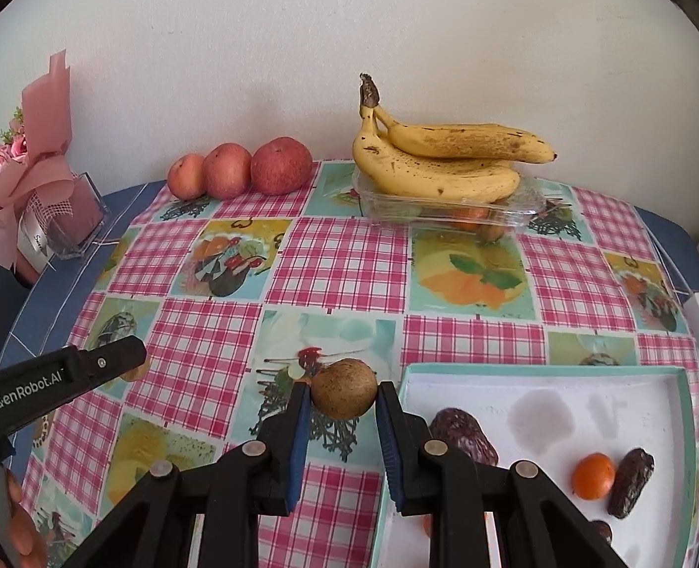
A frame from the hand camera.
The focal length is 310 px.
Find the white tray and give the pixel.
540,368
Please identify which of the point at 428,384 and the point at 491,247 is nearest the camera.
Pretty sure it's the point at 428,384.
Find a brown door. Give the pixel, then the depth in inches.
I can't tell, because I don't see any brown door.
